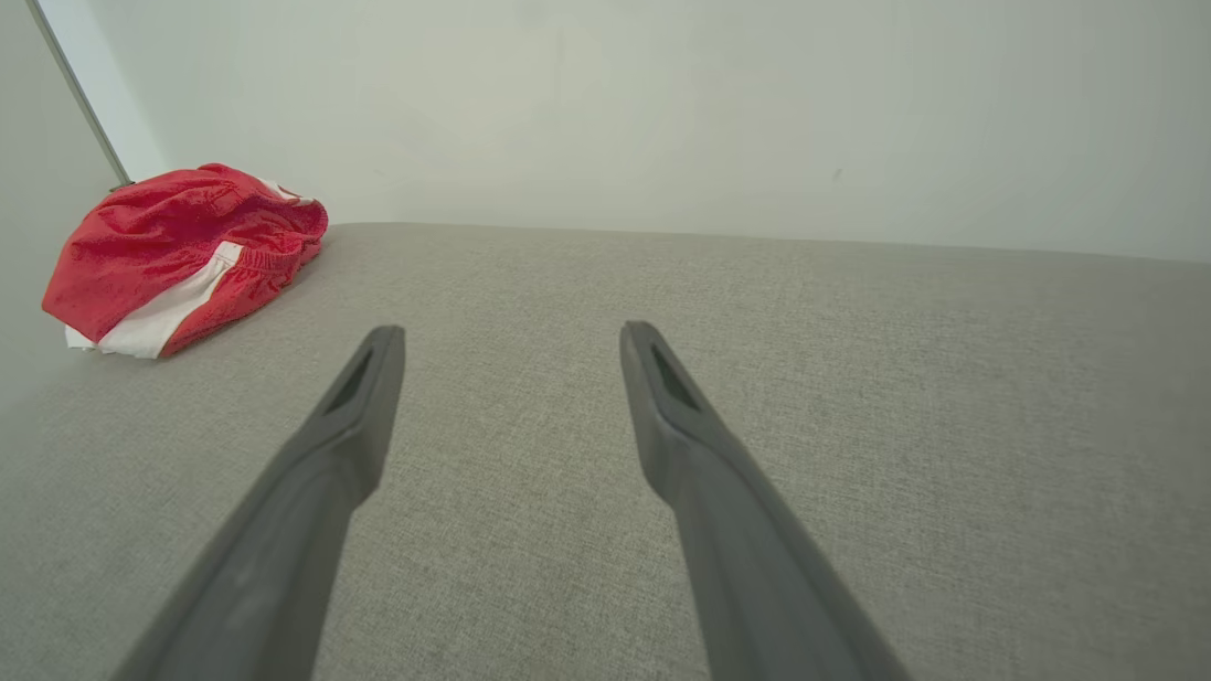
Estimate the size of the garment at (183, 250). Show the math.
Physical size: about 20.9 cm
Endpoints: (56, 317), (293, 194)
Size in the image = sqrt((293 - 56)^2 + (317 - 194)^2) = 267 px
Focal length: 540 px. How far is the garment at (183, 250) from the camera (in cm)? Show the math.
Depth = focal length * physical size / size in the image = 540 * 20.9 / 267 = 42.3 cm
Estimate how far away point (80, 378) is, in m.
0.42
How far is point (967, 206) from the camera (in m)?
0.47
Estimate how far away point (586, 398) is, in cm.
26.6
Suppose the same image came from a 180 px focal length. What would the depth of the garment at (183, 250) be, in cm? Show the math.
Depth = focal length * physical size / size in the image = 180 * 20.9 / 267 = 14.1 cm
